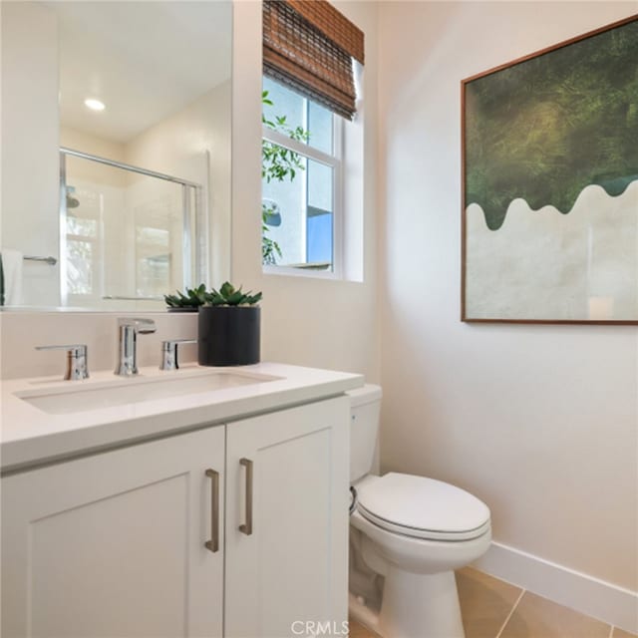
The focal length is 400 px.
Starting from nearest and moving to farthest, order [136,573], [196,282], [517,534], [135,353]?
1. [136,573]
2. [135,353]
3. [196,282]
4. [517,534]

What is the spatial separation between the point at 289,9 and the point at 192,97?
59 centimetres

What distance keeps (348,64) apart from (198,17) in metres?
0.77

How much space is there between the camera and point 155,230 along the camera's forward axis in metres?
1.23

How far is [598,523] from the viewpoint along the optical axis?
1414mm

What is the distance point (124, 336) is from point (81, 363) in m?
0.12

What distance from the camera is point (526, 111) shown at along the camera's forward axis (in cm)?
154

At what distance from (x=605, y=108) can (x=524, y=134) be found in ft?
0.83

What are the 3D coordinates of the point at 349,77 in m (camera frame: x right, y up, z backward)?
(0.14, 1.12, -1.87)

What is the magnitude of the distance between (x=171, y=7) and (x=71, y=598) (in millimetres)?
1567

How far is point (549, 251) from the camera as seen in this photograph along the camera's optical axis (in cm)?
149

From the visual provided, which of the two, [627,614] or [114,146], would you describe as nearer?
[114,146]

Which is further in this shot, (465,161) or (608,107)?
(465,161)

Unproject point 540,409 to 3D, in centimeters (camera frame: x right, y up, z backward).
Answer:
(84, -34, -153)

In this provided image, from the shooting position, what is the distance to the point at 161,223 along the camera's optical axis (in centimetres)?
125

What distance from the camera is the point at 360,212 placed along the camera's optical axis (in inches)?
75.7

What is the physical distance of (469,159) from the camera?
1.68 metres

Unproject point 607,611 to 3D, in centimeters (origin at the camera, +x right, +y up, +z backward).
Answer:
(99, -100, -138)

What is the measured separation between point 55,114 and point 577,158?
1635 mm

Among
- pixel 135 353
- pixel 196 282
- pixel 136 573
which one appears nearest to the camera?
pixel 136 573

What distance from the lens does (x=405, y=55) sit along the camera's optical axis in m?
1.90

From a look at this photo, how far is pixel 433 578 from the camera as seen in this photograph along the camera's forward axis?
126 centimetres
